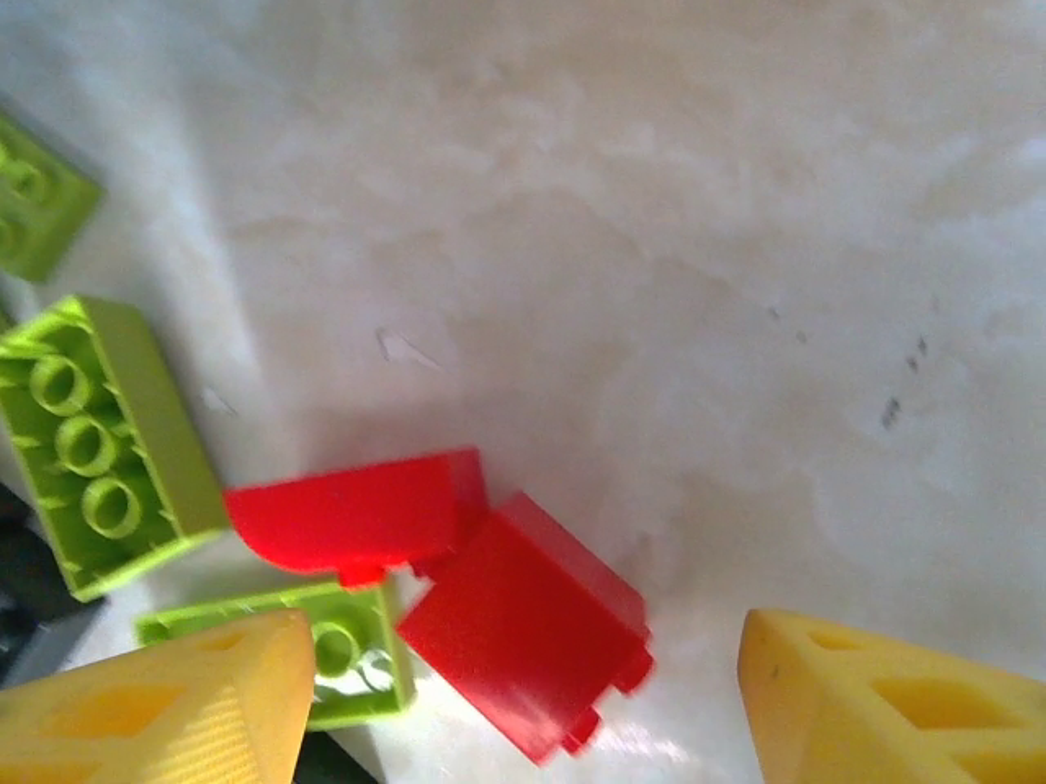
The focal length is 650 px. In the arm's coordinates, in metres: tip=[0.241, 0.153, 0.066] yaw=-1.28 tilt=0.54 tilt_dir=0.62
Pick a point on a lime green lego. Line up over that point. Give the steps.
Lime green lego: at (125, 489)
Going straight down, the gripper lands at: (552, 596)
Gap right in the picture ≈ -0.099 m
Gap up in the picture ≈ 0.017 m
Picture right, in the arm's axes = (cos(yaw), sin(yaw)) = (cos(-1.28), sin(-1.28)) = (0.287, -0.958)
Picture up, in the arm's axes = (-sin(yaw), cos(yaw)) = (0.958, 0.287)
Move = gap right * picture right + gap up * picture up = -0.099 * (0.287, -0.958) + 0.017 * (0.958, 0.287) = (-0.012, 0.100) m
Target = tip + move = (0.241, 0.153) + (-0.012, 0.100) = (0.229, 0.253) m
Distance to move = sqrt((-0.012)^2 + 0.100^2) = 0.101 m
Lined up before the move (within 0.02 m)? 0.101 >= 0.02, so no
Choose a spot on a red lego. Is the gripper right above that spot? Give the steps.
Red lego: at (528, 624)
Going straight down, the gripper lands at: (552, 596)
Gap right in the picture ≈ -0.005 m
Gap up in the picture ≈ -0.006 m
Picture right, in the arm's axes = (cos(yaw), sin(yaw)) = (cos(-1.28), sin(-1.28)) = (0.287, -0.958)
Picture up, in the arm's axes = (-sin(yaw), cos(yaw)) = (0.958, 0.287)
Move = gap right * picture right + gap up * picture up = -0.005 * (0.287, -0.958) + (-0.006) * (0.958, 0.287) = (-0.007, 0.003) m
Target = tip + move = (0.241, 0.153) + (-0.007, 0.003) = (0.234, 0.156) m
Distance to move = sqrt((-0.007)^2 + 0.003^2) = 0.008 m
Lined up (within 0.02 m)? 0.008 < 0.02, so yes
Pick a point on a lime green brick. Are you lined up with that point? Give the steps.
Lime green brick: at (49, 200)
Going straight down, the gripper lands at: (552, 596)
Gap right in the picture ≈ -0.133 m
Gap up in the picture ≈ 0.091 m
Picture right, in the arm's axes = (cos(yaw), sin(yaw)) = (cos(-1.28), sin(-1.28)) = (0.287, -0.958)
Picture up, in the arm's axes = (-sin(yaw), cos(yaw)) = (0.958, 0.287)
Move = gap right * picture right + gap up * picture up = -0.133 * (0.287, -0.958) + 0.091 * (0.958, 0.287) = (0.049, 0.154) m
Target = tip + move = (0.241, 0.153) + (0.049, 0.154) = (0.290, 0.307) m
Distance to move = sqrt(0.049^2 + 0.154^2) = 0.162 m
Lined up (within 0.02 m)? 0.162 >= 0.02, so no
